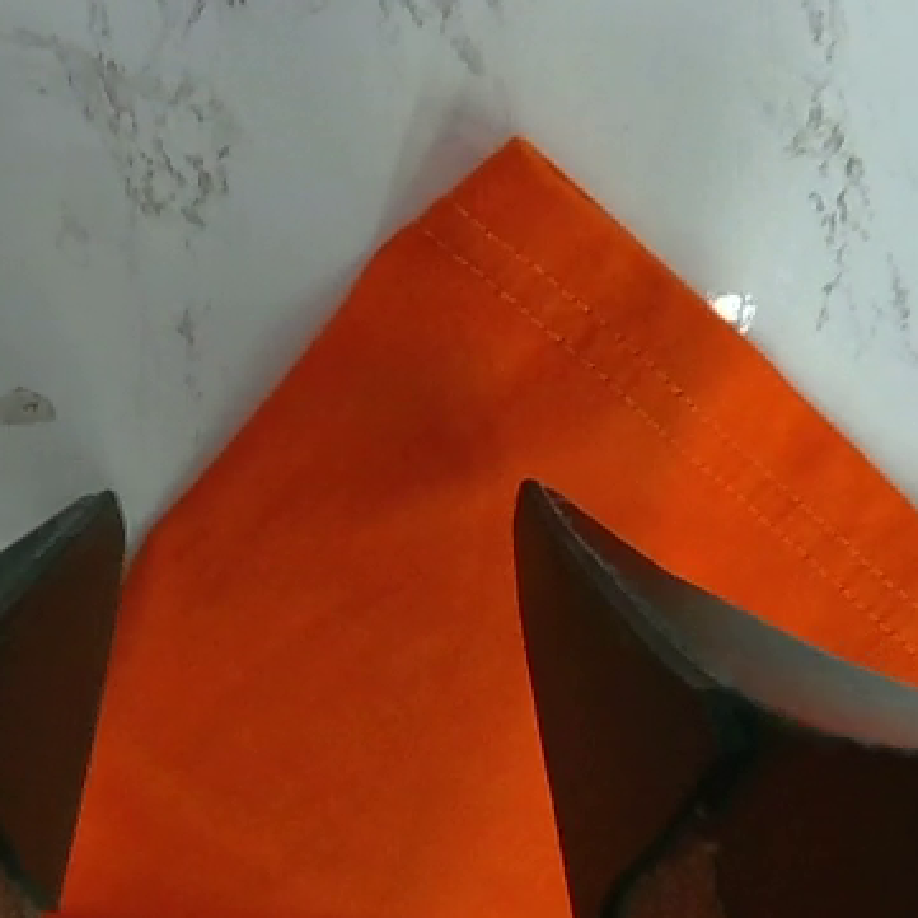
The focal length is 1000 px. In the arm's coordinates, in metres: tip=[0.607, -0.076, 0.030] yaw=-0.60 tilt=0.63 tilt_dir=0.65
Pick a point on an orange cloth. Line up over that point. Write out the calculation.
Orange cloth: at (319, 815)
Going straight down, the gripper lands at: (301, 487)
Error right in the picture ≈ 0.002 m
Error up in the picture ≈ -0.065 m
Picture right, in the arm's axes = (cos(yaw), sin(yaw)) = (cos(-0.60), sin(-0.60)) = (0.825, -0.565)
Picture up, in the arm's axes = (-sin(yaw), cos(yaw)) = (0.565, 0.825)
Move = error right * picture right + error up * picture up = 0.002 * (0.825, -0.565) + (-0.065) * (0.565, 0.825) = (-0.035, -0.055) m
New position = tip + move = (0.607, -0.076) + (-0.035, -0.055) = (0.572, -0.131) m
Distance to move = sqrt((-0.035)^2 + (-0.055)^2) = 0.065 m
Lined up before moving (within 0.02 m)? 0.065 >= 0.02, so no
